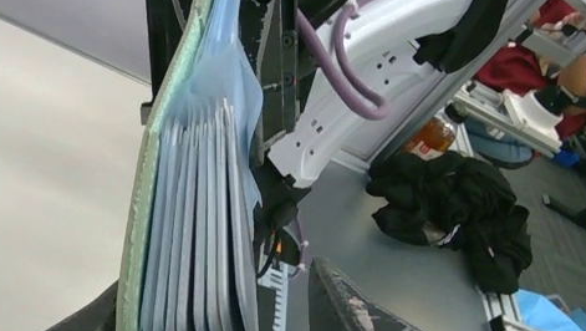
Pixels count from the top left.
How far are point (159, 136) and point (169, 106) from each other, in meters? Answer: Approximately 0.009 meters.
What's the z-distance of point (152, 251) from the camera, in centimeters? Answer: Approximately 10.4 centimeters.
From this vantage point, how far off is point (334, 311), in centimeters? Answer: Approximately 10.4 centimeters.
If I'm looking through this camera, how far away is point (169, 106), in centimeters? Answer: Approximately 12.7 centimeters.
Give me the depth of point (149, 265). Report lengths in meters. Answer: Approximately 0.102 meters.
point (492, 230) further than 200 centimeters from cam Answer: Nope.
